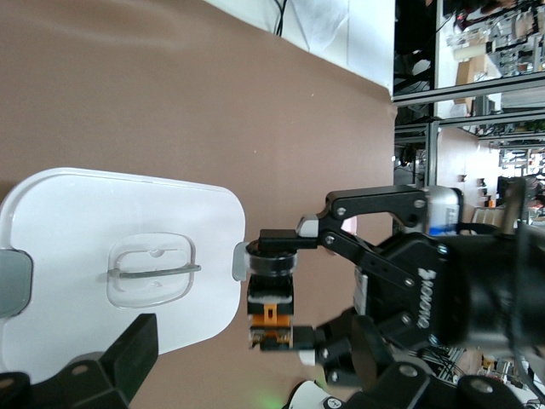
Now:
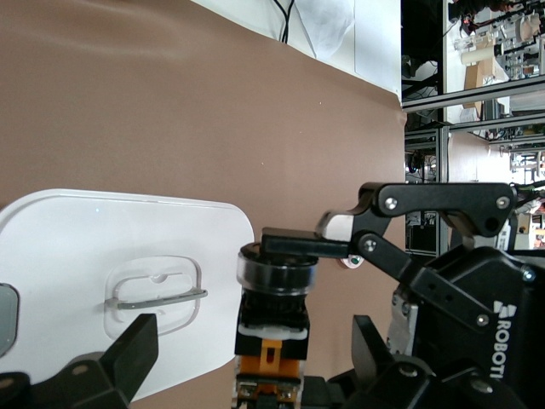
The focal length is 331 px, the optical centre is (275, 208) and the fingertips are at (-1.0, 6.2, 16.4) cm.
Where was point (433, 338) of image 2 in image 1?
[379, 296]
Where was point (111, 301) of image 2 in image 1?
[114, 271]
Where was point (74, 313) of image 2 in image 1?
[80, 281]
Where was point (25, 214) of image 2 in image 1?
[36, 190]
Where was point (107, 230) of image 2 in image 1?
[110, 207]
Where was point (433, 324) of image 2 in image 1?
[378, 286]
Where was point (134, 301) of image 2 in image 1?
[134, 271]
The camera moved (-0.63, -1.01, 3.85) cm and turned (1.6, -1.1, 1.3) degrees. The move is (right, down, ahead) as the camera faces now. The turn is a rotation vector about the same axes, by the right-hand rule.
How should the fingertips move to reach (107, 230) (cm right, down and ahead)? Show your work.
Same point in image 1: (110, 207)
Lens distortion: small
Without the rotation = (110, 207) rotated by (-1.6, 1.1, -1.3) degrees = (118, 220)
Parallax in x = 118 − 107 = 11 px
Pixels from centre = 118 − 275 = -157 px
Depth = (focal length × move right − pixels from centre × move ahead) ÷ parallax = (331 × (-0.63) − (-157) × 3.85) ÷ 11 = (-208.53 − (-604.45)) ÷ 11 = 395.92 ÷ 11 = 36.0 cm
Right of the camera = (x − centre x) × depth ÷ focal length = (107 − 275) × 36.0 ÷ 331 = -18.3 cm
Down from the camera = (y − centre y) × depth ÷ focal length = (230 − 208) × 36.0 ÷ 331 = 2.4 cm
From the fingertips = (right, down, depth) − fingertips = (-18.3, 2.4, 36.0) − (-1.0, 6.2, 16.4) = (-17.3, -3.8, 19.6) cm
Would the fingertips close on that exact spot? no
